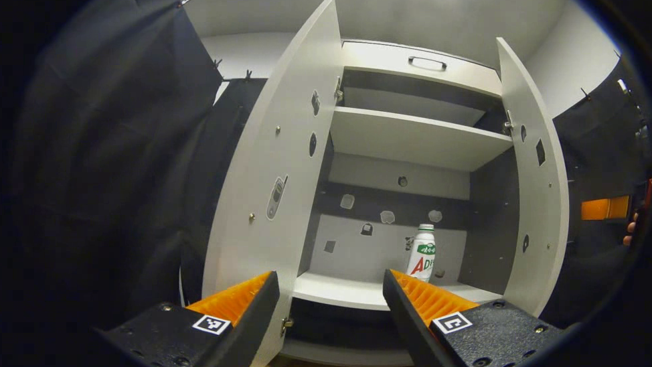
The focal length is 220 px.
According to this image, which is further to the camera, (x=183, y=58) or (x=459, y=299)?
(x=183, y=58)

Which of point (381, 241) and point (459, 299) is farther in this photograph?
point (381, 241)

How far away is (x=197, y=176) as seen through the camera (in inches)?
35.61

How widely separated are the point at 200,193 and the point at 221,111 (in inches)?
21.12

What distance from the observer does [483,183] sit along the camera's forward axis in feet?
1.806

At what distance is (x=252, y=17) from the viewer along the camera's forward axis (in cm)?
134.7

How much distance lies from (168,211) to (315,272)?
0.665m

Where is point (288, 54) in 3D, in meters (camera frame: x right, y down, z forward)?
(-0.045, -0.167, 0.203)

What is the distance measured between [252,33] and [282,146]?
7.177 feet

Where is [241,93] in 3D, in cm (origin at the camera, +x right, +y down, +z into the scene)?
(-50.9, -60.2, 110.6)

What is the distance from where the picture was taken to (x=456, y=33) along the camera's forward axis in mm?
1172

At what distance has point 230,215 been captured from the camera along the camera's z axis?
148mm

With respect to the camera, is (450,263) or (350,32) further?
(350,32)

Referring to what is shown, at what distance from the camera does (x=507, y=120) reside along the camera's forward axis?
15.97 inches

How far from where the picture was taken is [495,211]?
45.7cm

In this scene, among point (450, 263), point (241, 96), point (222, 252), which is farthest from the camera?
point (241, 96)

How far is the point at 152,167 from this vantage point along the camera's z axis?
0.618 m

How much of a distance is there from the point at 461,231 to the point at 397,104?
1.754 ft

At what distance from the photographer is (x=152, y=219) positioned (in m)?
0.617

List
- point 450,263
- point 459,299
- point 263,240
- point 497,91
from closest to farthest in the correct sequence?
1. point 459,299
2. point 263,240
3. point 497,91
4. point 450,263

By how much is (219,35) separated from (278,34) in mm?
781

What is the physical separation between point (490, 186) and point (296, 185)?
57.4 centimetres

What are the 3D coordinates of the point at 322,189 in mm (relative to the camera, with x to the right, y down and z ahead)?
(-9, 22, 654)
